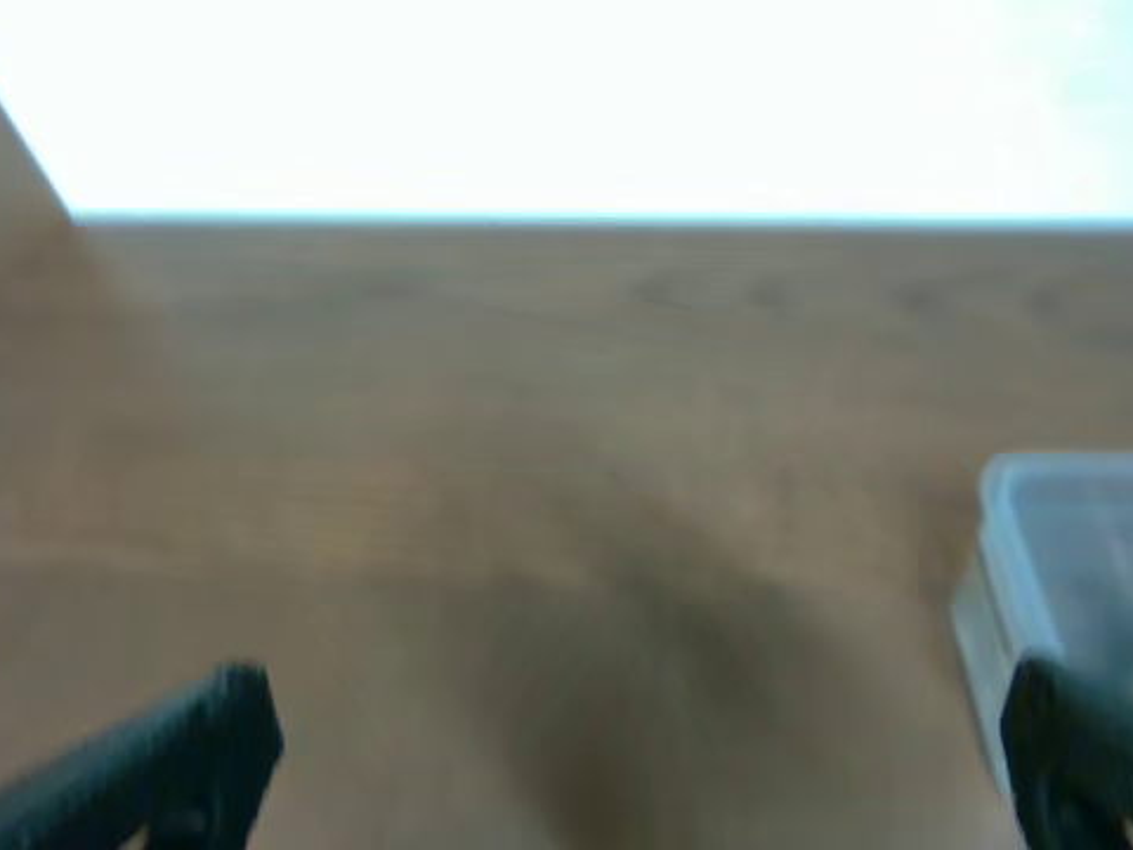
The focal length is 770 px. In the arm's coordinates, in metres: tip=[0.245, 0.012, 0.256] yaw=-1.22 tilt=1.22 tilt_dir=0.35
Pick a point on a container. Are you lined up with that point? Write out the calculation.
Container: at (1105, 522)
Where the gripper would land, going straight down: below the image
Gap right in the image ≈ 0.223 m
Gap up in the image ≈ 0.171 m
Image right, in the arm's axes = (cos(yaw), sin(yaw)) = (cos(-1.22), sin(-1.22)) = (0.344, -0.939)
Image up, in the arm's axes = (-sin(yaw), cos(yaw)) = (0.939, 0.344)
Move = gap right × image right + gap up × image up = 0.223 × (0.344, -0.939) + 0.171 × (0.939, 0.344) = (0.237, -0.151) m
Target = tip + move = (0.245, 0.012) + (0.237, -0.151) = (0.482, -0.139) m
Length of the move = √(0.237² + (-0.151)²) = 0.281 m
Lined up (within 0.02 m)? 0.281 ≥ 0.02, so no
